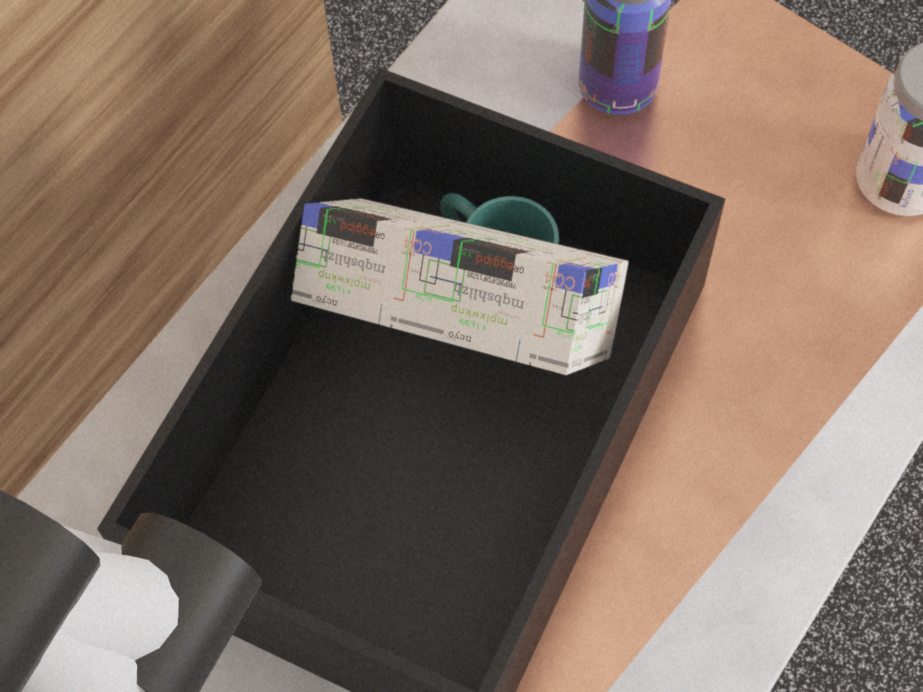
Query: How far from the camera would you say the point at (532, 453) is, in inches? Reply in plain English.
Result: Close to 42.5 inches.
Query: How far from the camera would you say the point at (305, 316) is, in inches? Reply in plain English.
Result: Close to 44.2 inches.
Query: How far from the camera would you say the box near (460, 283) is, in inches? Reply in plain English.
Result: Close to 38.8 inches.
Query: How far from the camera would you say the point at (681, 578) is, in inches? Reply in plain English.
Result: Close to 40.9 inches.
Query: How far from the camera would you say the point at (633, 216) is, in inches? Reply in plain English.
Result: Close to 42.9 inches.
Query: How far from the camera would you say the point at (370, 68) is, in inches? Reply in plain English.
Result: Close to 85.9 inches.
